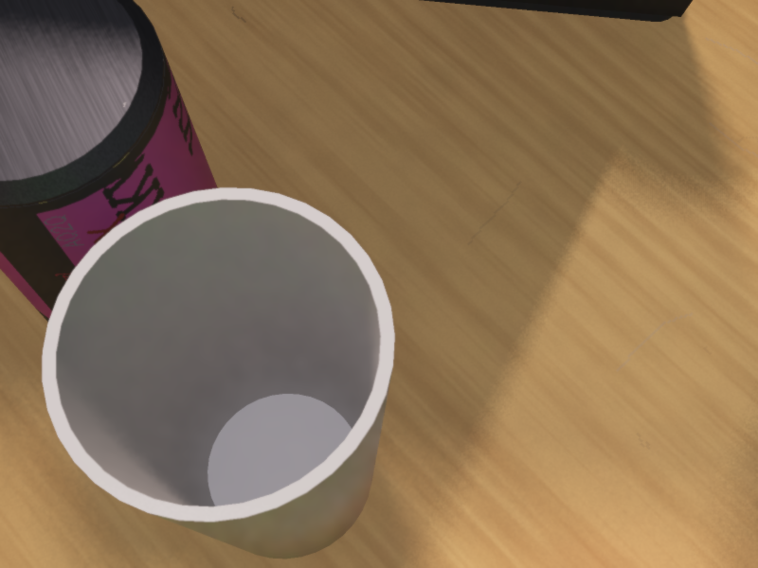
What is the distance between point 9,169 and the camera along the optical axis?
0.246m

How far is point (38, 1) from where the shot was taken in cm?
26.5

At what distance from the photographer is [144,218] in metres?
0.250

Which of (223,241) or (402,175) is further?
(402,175)

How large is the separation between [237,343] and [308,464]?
0.049m

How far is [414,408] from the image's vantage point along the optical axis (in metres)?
0.346

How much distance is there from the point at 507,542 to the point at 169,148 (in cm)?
15.4

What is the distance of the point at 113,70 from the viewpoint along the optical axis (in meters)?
0.255

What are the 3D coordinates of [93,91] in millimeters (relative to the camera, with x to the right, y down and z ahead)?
(-66, -44, 253)

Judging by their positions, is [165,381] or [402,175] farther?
[402,175]

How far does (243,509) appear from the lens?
0.729 ft

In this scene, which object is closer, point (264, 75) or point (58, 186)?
point (58, 186)

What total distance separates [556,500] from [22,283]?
0.548 ft

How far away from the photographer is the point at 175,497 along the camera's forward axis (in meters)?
0.284

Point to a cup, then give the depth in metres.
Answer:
(225, 368), 0.320 metres

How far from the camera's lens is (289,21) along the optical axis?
408 millimetres

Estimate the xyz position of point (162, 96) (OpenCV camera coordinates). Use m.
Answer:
(-0.051, -0.044, 0.259)

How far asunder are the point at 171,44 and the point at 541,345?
17.7cm
